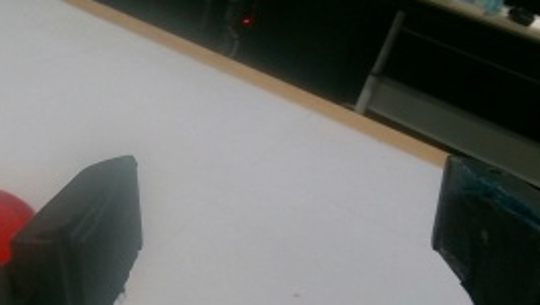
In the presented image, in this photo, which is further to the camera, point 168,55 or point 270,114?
point 168,55

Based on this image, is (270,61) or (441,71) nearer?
(441,71)

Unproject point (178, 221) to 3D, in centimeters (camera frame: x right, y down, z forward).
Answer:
(-6.0, 4.5, 28.6)

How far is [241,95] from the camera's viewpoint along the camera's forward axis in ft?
1.574

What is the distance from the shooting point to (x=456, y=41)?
5.113 feet

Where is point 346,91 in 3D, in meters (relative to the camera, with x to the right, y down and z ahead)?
(0.313, -0.247, 1.828)

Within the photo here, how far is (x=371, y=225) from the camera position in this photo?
1.121ft

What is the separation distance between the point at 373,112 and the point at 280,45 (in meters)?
0.507

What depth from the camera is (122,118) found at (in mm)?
375

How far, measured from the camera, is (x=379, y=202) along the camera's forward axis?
0.374 meters

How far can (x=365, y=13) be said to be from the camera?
1687 mm

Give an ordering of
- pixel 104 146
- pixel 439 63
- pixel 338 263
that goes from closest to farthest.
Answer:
1. pixel 338 263
2. pixel 104 146
3. pixel 439 63

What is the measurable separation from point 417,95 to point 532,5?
0.455m

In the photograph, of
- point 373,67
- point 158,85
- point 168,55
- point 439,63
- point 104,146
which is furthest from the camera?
point 373,67

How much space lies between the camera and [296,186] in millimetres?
358

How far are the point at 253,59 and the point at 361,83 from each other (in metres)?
0.533

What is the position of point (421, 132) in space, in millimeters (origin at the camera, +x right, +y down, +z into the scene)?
(583, -77, 1721)

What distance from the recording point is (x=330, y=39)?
71.01 inches

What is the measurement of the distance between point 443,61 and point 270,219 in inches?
58.11

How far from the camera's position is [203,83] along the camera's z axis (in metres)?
0.480

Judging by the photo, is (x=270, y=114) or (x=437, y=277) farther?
(x=270, y=114)

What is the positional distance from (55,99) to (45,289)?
34.9 centimetres

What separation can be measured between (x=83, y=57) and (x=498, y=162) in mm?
1577
